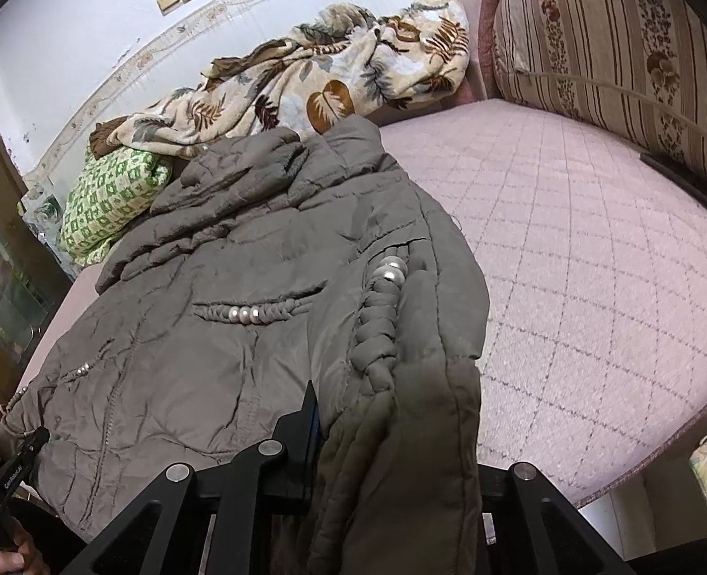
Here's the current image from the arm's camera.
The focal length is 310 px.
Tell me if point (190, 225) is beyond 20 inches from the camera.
No.

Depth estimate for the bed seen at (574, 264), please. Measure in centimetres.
The bed seen at (574, 264) sits about 16.5 centimetres away.

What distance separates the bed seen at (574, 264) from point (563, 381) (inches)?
It's about 3.3 inches.

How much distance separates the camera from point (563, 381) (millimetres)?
Around 124 millimetres.

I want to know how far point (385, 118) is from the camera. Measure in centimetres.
Its depth is about 61.0 centimetres.

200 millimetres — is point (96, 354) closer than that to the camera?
No.

